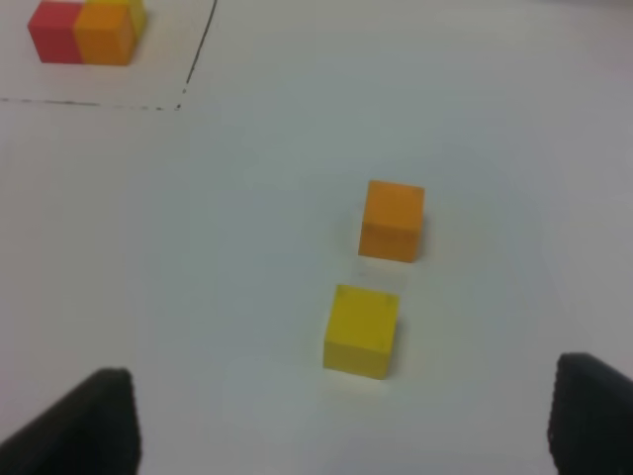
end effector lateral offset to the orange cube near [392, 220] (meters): 0.057 to the right
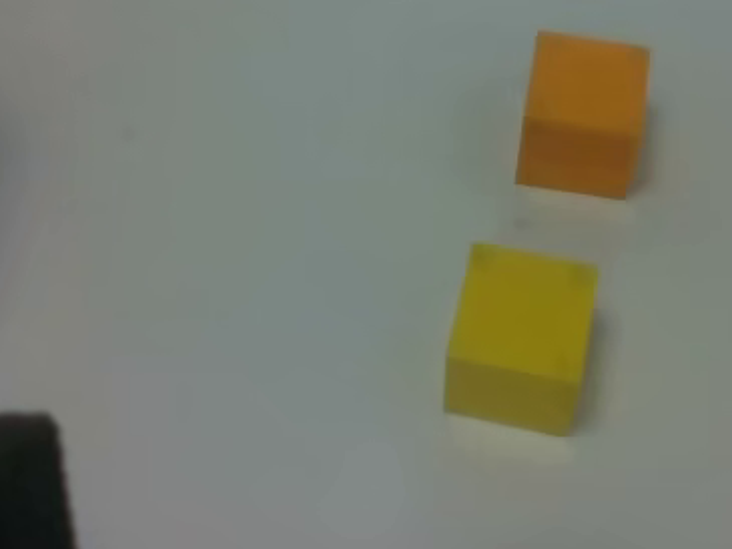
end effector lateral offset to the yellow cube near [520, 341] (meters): 0.028 to the right
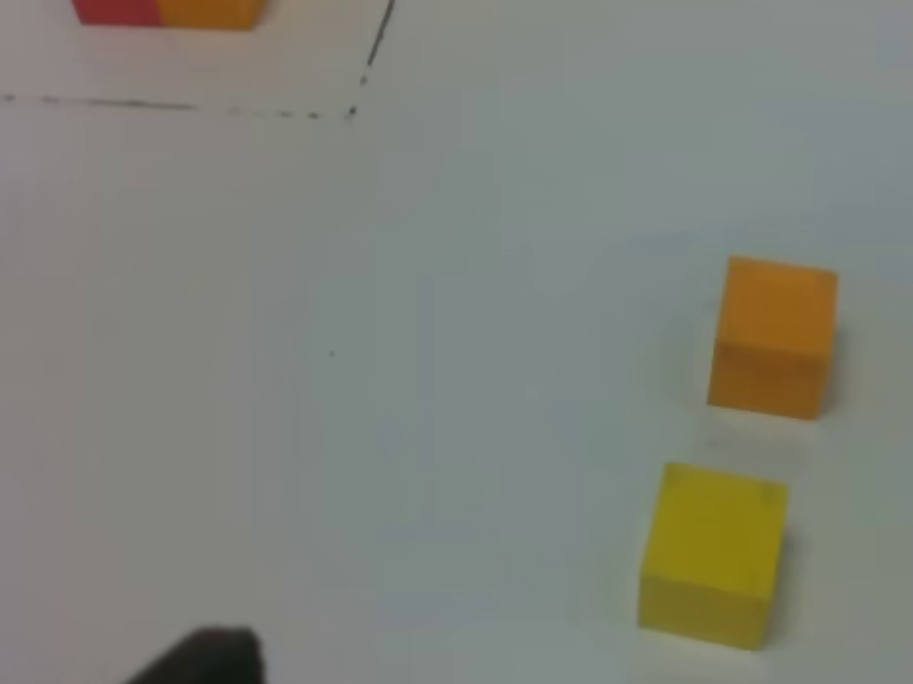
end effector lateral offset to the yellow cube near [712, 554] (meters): 0.029 to the right
